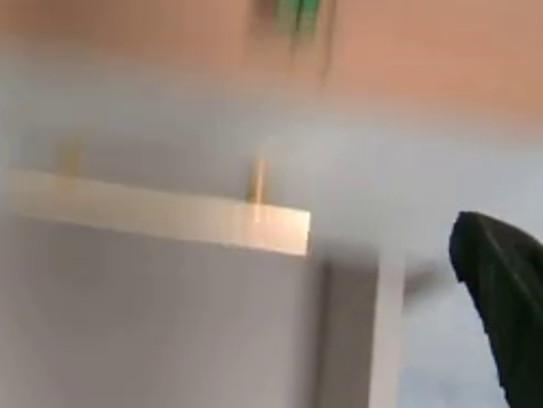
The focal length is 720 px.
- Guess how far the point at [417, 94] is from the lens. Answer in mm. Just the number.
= 257
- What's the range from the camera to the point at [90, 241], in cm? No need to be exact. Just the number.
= 61
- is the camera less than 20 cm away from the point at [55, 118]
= No
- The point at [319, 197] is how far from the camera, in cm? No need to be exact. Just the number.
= 37
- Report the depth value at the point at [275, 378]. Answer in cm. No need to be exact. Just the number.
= 62
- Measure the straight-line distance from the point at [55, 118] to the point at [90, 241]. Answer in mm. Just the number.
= 327
